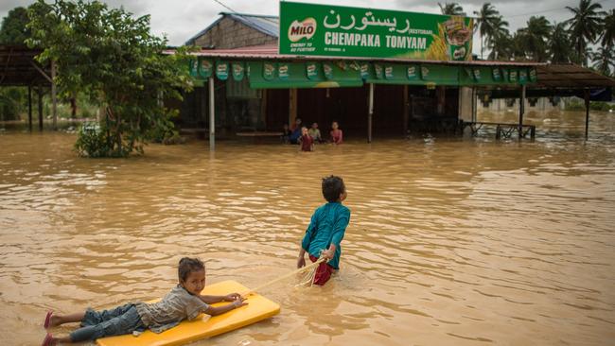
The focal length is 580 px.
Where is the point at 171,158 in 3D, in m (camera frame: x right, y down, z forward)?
(-3.49, -0.38, 14.87)

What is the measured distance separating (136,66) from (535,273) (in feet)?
37.6

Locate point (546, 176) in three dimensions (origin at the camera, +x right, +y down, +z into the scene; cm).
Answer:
(499, 7, 1206)

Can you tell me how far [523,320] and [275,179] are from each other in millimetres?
7492

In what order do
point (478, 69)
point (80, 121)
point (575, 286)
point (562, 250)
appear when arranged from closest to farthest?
point (575, 286), point (562, 250), point (478, 69), point (80, 121)

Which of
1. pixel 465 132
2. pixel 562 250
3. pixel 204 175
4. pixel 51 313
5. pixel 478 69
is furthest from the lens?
pixel 465 132

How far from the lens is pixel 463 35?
71.2 feet

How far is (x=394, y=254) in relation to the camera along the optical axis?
617 cm

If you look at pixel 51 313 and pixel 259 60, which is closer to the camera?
pixel 51 313

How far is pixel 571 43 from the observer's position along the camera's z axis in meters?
61.7

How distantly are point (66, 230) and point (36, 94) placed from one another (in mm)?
36611

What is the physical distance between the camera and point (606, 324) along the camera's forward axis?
172 inches

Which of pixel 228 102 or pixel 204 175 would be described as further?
pixel 228 102

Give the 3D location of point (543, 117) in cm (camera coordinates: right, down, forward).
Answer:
(1825, -428, 4466)

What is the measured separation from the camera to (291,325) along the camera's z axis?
4352mm

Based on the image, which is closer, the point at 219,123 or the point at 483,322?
the point at 483,322

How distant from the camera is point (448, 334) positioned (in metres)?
4.18

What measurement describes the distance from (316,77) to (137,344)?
15.6 meters

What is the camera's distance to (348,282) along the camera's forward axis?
17.5 ft

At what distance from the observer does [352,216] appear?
8.02m

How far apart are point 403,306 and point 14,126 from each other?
2877cm

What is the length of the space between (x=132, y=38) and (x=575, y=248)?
11.7m

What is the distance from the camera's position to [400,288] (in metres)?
5.14
